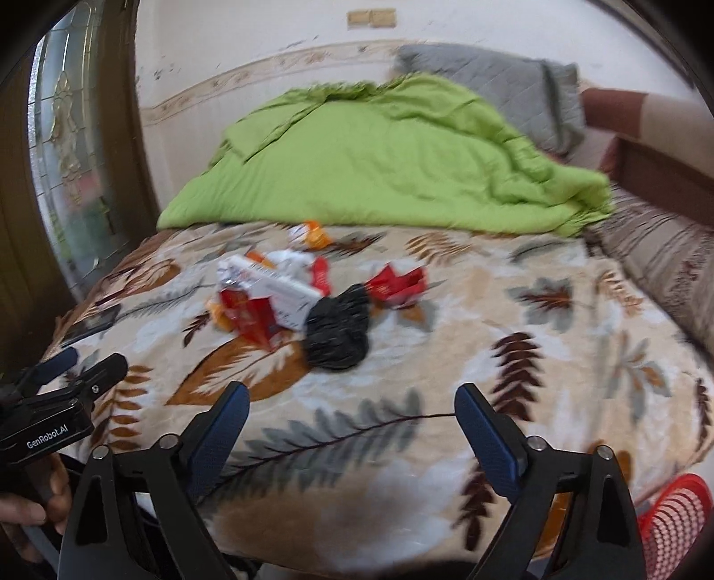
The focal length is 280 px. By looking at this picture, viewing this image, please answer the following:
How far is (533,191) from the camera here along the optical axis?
506mm

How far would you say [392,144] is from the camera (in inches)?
23.85

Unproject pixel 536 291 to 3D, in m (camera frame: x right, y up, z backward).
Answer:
(0.275, 0.026, -0.343)

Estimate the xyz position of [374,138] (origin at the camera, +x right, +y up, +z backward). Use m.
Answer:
(0.058, 0.439, -0.612)

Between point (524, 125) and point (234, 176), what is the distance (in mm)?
898

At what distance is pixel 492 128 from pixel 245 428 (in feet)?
2.733

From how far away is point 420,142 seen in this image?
60.0 cm

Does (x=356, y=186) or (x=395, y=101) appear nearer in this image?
(x=356, y=186)

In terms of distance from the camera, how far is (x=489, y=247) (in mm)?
462

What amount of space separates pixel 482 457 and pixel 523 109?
992mm

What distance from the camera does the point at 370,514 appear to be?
152mm

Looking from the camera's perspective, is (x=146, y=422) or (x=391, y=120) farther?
(x=391, y=120)

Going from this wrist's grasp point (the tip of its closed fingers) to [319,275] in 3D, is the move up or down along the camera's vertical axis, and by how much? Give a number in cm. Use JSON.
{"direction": "up", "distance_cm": 7.7}

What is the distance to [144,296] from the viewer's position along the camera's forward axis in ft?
1.346

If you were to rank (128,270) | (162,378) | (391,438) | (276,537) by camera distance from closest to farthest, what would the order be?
1. (276,537)
2. (391,438)
3. (162,378)
4. (128,270)

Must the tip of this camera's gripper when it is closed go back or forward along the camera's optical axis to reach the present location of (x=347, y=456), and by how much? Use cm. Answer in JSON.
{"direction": "forward", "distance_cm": 5.8}

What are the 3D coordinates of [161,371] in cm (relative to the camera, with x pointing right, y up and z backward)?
(-22.3, -7.3, -25.8)

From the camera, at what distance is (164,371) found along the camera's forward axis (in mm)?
258

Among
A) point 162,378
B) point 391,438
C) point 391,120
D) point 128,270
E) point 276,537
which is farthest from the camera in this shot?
point 391,120

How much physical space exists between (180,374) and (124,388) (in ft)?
0.286

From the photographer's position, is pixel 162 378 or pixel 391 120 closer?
pixel 162 378

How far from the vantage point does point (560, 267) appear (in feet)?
1.291

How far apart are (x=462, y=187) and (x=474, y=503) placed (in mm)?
644

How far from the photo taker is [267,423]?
212 millimetres

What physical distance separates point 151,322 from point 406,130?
73.5cm

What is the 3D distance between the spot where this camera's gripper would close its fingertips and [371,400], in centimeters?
10.8

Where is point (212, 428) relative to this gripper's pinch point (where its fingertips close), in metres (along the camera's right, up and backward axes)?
(-0.048, -0.004, 0.052)
